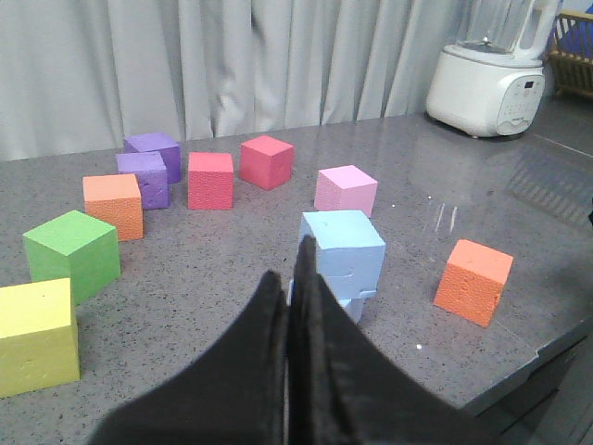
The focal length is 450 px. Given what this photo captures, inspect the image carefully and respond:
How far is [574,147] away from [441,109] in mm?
302

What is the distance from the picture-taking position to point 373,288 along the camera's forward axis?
1.356ft

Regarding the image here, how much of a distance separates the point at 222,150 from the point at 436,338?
1.667 feet

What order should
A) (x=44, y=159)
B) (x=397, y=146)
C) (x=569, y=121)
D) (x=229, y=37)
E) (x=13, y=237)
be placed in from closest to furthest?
1. (x=13, y=237)
2. (x=44, y=159)
3. (x=229, y=37)
4. (x=397, y=146)
5. (x=569, y=121)

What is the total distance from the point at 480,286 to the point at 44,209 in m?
0.534

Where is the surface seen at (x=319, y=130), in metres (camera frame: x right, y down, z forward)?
(0.047, -0.153, 0.967)

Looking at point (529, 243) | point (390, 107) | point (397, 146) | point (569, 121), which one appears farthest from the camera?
point (569, 121)

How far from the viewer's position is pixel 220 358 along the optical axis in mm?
77

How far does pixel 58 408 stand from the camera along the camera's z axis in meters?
0.352

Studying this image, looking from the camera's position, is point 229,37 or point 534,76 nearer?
point 229,37

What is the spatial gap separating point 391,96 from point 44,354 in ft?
3.027

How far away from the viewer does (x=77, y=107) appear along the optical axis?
0.714m

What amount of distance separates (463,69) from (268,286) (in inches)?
39.38

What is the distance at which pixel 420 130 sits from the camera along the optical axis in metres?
1.030

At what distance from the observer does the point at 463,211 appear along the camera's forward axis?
70.6cm

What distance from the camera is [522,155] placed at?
3.138 ft

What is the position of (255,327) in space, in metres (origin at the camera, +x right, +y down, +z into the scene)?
(-0.008, 0.025, 0.090)

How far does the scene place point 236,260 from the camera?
0.536 m

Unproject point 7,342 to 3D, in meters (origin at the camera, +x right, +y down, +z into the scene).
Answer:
(-0.210, 0.102, 0.332)

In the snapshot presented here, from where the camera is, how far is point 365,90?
102.9cm

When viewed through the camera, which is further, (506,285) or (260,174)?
(260,174)

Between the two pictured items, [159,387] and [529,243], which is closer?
[159,387]

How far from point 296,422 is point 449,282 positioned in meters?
0.431
